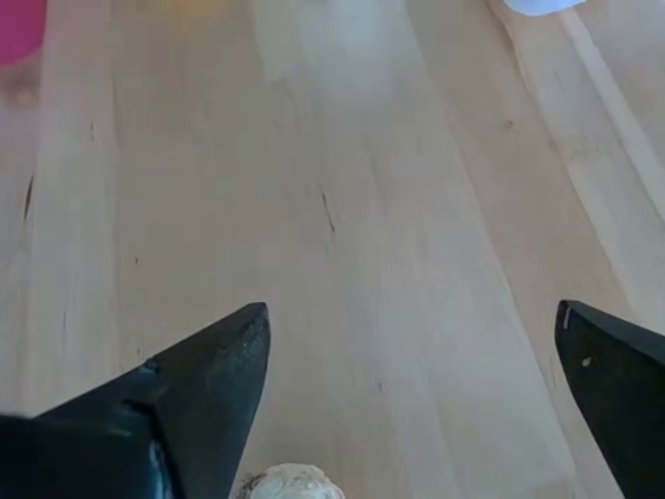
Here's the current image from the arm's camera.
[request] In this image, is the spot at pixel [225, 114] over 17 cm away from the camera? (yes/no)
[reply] yes
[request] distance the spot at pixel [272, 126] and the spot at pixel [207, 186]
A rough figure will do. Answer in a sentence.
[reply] The vector from the spot at pixel [272, 126] to the spot at pixel [207, 186] has a length of 5 cm.
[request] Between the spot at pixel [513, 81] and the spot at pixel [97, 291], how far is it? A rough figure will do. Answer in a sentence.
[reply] The straight-line distance between the spot at pixel [97, 291] and the spot at pixel [513, 81] is 25 cm.
